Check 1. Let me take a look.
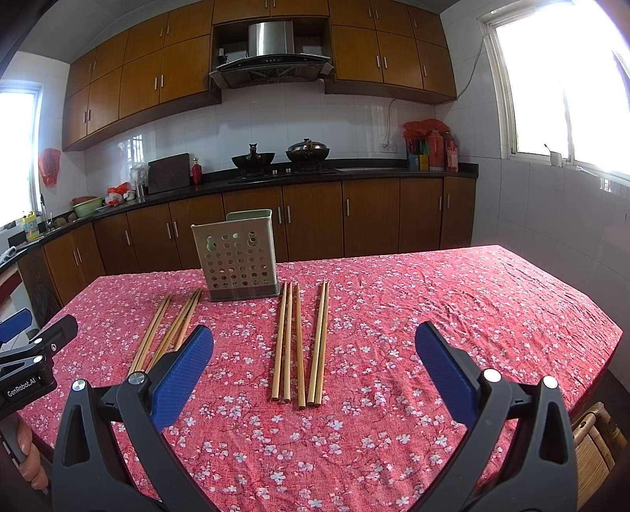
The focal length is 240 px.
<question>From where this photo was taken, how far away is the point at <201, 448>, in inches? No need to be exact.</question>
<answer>6 inches</answer>
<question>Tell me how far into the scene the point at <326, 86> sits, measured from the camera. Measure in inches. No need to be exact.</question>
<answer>67 inches</answer>
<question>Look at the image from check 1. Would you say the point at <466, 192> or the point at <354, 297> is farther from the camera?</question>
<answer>The point at <466, 192></answer>
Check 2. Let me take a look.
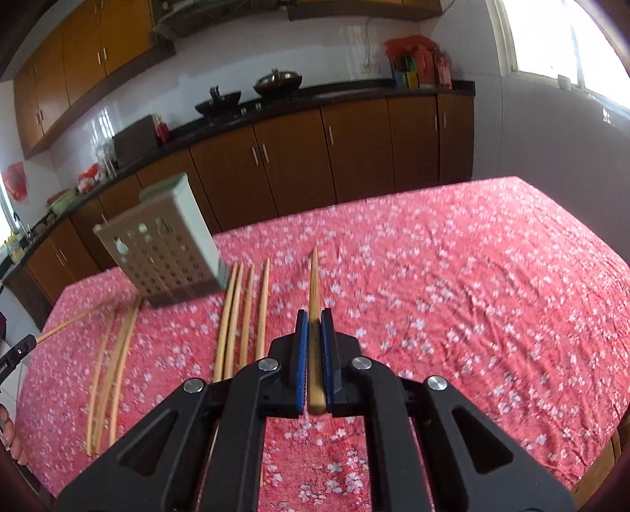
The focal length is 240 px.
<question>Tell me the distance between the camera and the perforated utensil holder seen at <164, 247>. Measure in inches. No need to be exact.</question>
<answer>10 inches</answer>
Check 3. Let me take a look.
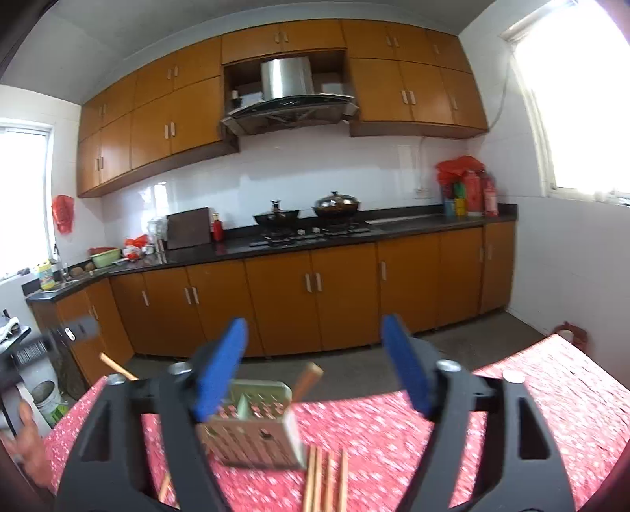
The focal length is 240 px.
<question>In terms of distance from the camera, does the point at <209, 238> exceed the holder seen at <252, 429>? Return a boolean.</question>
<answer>True</answer>
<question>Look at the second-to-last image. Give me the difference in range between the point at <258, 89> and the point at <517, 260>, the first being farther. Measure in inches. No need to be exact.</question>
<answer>39 inches</answer>
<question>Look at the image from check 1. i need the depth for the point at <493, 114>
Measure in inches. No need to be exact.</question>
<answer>48 inches</answer>
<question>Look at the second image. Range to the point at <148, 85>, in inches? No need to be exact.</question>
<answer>47 inches</answer>
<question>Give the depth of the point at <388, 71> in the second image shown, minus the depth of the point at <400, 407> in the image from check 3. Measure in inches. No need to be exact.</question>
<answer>46 inches</answer>
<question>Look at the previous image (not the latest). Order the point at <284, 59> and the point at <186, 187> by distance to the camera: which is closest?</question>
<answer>The point at <186, 187></answer>
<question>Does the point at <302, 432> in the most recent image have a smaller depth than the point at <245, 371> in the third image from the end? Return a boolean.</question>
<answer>False</answer>
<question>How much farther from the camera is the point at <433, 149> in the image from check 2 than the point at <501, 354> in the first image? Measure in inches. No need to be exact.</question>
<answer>47 inches</answer>
